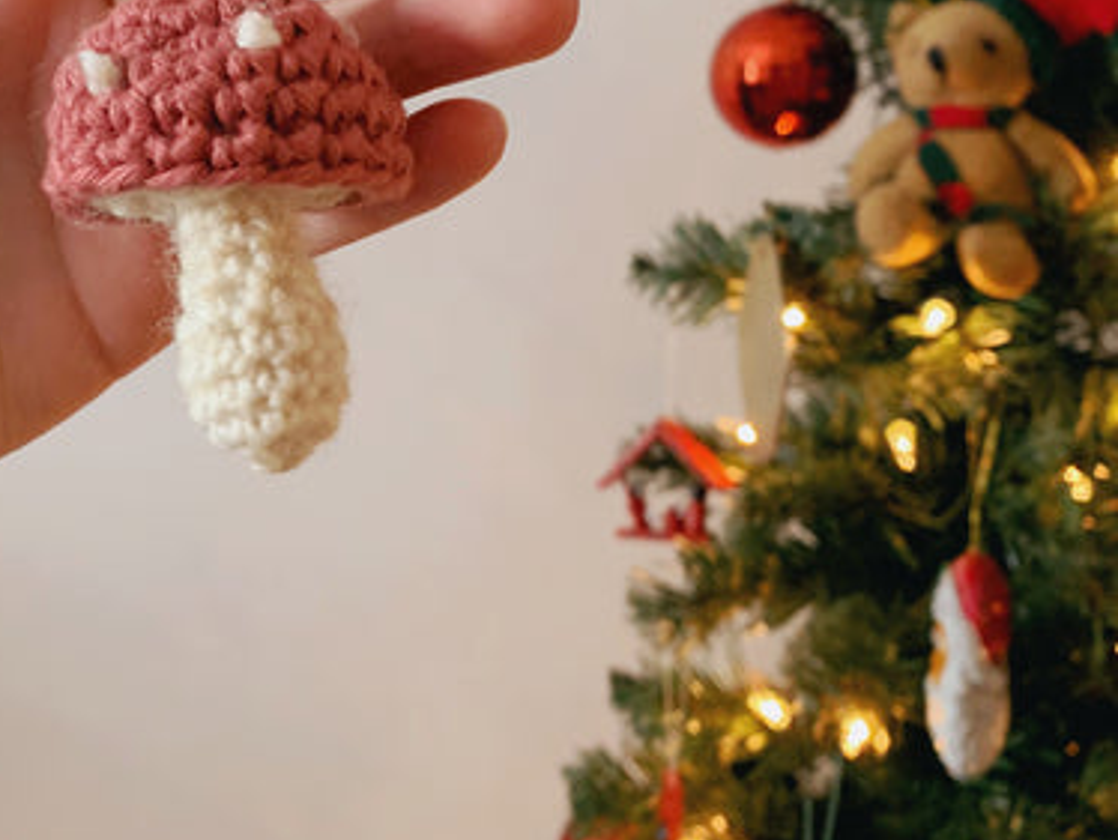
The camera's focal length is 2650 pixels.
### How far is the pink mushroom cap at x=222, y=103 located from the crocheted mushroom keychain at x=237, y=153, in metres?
0.007 metres.

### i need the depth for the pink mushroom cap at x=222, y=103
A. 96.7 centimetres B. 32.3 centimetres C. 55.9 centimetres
B.

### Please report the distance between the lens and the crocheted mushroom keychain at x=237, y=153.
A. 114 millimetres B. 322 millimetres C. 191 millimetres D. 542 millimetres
B.

